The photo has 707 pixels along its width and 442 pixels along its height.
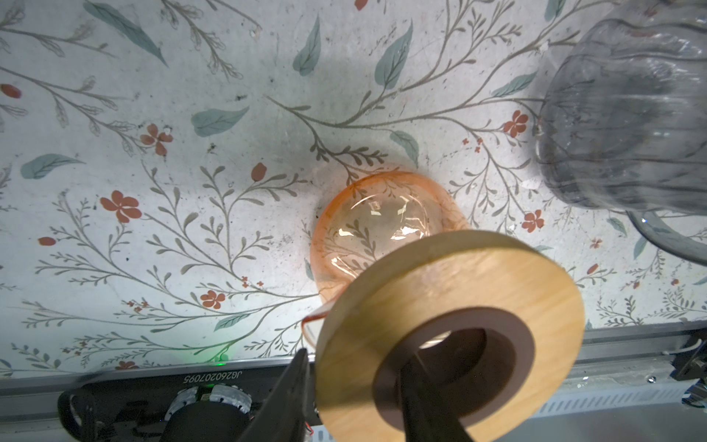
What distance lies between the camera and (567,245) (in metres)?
0.20

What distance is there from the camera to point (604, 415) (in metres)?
0.32

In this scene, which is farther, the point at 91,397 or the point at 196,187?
the point at 91,397

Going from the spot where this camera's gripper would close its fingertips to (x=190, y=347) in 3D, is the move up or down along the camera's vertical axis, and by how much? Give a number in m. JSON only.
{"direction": "down", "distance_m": 0.041}

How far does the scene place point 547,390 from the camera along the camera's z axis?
96mm

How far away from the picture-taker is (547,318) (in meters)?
0.08

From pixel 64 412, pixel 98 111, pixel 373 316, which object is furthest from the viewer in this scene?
pixel 64 412

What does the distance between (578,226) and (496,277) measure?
0.19 meters

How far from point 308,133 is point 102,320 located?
191mm

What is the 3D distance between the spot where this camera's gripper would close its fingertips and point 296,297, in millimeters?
104

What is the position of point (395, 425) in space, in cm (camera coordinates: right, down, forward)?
(1.5, 7.1, 9.1)

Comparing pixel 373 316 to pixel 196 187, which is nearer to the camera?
pixel 373 316

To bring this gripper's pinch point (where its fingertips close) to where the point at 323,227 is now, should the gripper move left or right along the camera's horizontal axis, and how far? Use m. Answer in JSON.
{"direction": "left", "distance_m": 0.019}

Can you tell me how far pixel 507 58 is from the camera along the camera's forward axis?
0.470 feet

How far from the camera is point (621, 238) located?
0.686 feet

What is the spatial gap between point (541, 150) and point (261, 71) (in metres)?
0.17

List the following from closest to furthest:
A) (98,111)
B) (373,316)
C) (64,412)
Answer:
(373,316) → (98,111) → (64,412)

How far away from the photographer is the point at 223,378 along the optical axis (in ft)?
0.69

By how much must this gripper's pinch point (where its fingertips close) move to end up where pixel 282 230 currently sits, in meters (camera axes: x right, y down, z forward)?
(-0.047, -0.045, 0.072)

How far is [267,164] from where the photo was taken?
0.15 m

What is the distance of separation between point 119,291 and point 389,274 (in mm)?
198

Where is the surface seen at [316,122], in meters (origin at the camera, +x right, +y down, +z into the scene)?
(-0.021, -0.053, 0.143)

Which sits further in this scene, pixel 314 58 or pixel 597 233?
pixel 597 233

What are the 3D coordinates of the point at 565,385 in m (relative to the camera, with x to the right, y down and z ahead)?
(0.241, 0.175, 0.282)

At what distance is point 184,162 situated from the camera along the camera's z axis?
0.14 metres

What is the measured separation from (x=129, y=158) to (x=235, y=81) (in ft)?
0.24

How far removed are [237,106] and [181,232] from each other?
83mm
